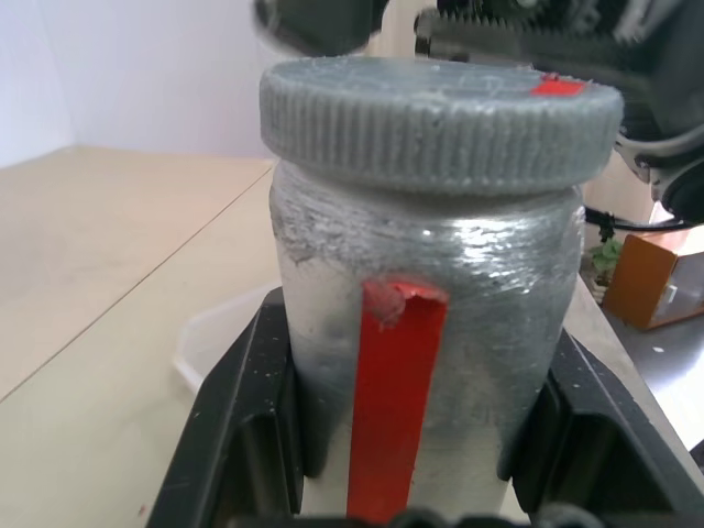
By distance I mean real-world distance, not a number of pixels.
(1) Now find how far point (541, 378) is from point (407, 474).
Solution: Roughly 2.4 cm.
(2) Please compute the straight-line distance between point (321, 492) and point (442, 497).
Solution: Roughly 2.1 cm.
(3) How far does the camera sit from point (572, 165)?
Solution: Roughly 5.2 cm.
